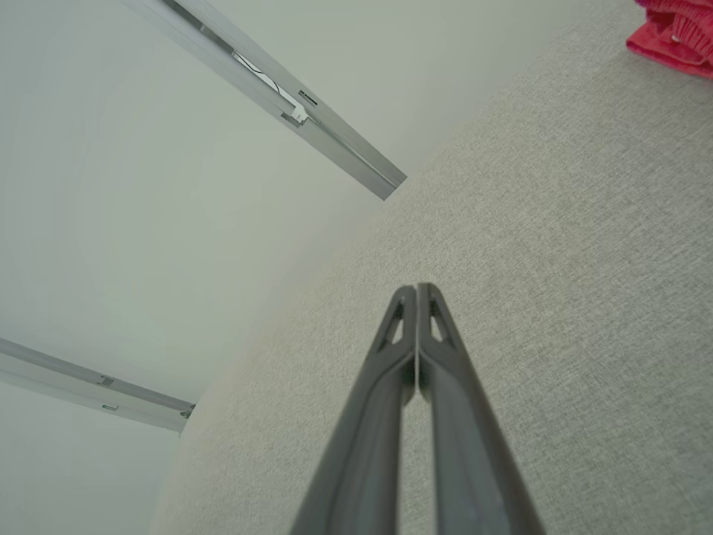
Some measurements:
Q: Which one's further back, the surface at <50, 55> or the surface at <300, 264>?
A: the surface at <300, 264>
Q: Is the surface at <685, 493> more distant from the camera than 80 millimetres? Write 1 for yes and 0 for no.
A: 1
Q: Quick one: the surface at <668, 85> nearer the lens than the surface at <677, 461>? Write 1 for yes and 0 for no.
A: 0
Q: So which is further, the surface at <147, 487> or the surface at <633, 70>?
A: the surface at <147, 487>
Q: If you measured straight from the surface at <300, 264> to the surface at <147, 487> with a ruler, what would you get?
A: 950 millimetres
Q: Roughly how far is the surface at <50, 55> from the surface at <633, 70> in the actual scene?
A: 827 millimetres
